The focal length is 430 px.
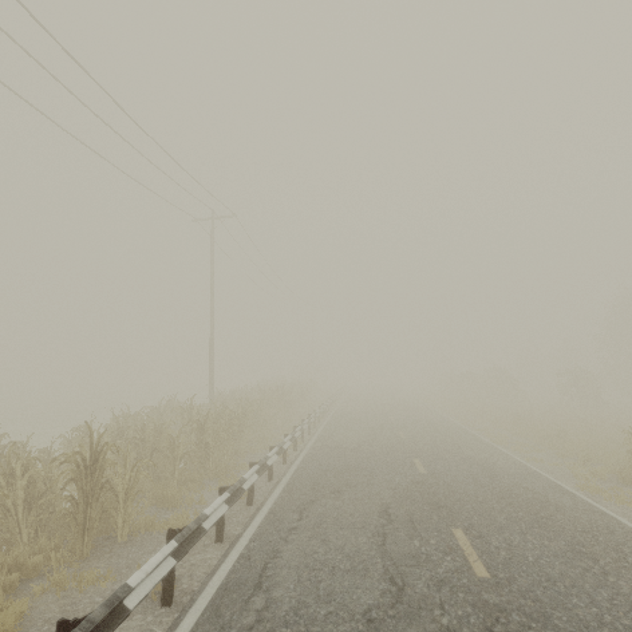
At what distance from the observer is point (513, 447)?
15.9 m

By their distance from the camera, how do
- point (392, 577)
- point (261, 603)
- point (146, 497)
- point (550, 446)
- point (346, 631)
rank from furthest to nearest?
point (550, 446) > point (146, 497) > point (392, 577) > point (261, 603) > point (346, 631)

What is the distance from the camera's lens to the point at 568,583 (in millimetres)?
5588

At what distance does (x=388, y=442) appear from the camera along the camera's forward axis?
16.2 m

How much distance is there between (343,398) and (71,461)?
111 ft

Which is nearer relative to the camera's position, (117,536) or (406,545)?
(406,545)

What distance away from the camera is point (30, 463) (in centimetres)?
804

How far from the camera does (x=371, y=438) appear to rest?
17138 millimetres

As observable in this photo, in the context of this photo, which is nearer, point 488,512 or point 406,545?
point 406,545

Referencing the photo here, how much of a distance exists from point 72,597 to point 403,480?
7.22 metres

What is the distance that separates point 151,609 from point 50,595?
1.52m

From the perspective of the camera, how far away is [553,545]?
681 centimetres

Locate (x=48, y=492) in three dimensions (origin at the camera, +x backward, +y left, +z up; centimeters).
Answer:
(-824, 469, -314)

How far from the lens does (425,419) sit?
939 inches

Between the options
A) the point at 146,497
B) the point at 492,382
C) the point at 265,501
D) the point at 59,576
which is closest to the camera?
the point at 59,576

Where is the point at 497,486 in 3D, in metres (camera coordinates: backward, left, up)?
(-10.31, -4.52, -4.22)

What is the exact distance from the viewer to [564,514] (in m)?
8.38

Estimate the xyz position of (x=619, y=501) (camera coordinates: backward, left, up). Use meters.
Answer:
(-9.75, -7.30, -4.46)

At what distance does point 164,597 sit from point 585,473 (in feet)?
41.3

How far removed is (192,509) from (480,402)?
31.0 m

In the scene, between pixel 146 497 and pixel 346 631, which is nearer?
pixel 346 631
